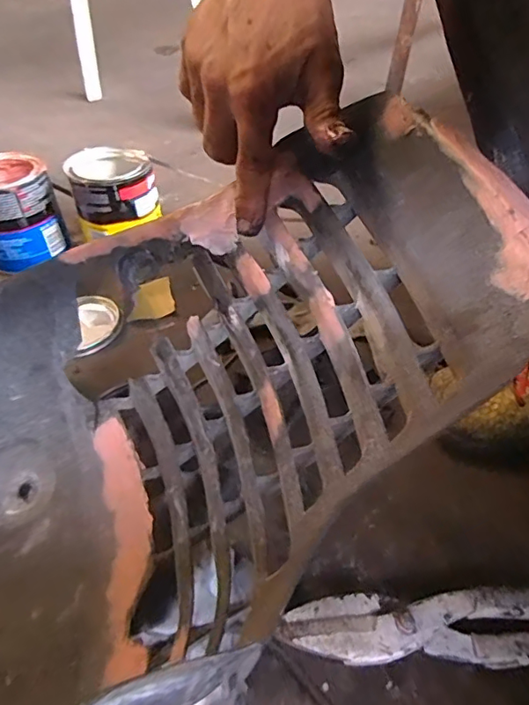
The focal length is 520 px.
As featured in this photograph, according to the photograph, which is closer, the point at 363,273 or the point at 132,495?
the point at 363,273

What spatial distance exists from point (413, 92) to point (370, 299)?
1129mm

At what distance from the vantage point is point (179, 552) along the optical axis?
12.72 inches

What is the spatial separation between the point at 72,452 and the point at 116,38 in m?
1.45

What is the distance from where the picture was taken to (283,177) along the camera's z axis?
0.32 metres

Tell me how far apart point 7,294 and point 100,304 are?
232 millimetres

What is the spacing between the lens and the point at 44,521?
386 mm

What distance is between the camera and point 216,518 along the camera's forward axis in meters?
0.32

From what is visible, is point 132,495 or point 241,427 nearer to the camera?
point 241,427

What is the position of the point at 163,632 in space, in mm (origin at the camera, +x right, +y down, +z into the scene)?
(-59, 170, 339)

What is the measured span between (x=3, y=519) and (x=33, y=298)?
0.16 metres

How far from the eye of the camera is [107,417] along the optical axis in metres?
0.38

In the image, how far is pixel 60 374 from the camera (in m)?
0.39

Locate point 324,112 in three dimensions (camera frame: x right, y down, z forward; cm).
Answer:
(3.4, -13.2, 27.3)

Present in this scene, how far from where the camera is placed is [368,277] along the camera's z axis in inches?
10.81

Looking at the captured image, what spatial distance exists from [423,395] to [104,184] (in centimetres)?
51.8

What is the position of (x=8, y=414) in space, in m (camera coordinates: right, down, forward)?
(-0.183, 0.043, 0.405)

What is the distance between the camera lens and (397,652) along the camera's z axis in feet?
1.13

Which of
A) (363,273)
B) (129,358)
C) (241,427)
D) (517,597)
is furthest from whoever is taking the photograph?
(129,358)

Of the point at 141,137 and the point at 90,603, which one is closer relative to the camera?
the point at 90,603

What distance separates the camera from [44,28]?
1.55m

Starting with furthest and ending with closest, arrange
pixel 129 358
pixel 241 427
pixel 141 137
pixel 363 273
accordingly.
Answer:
1. pixel 141 137
2. pixel 129 358
3. pixel 241 427
4. pixel 363 273

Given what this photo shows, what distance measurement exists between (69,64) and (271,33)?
4.178ft
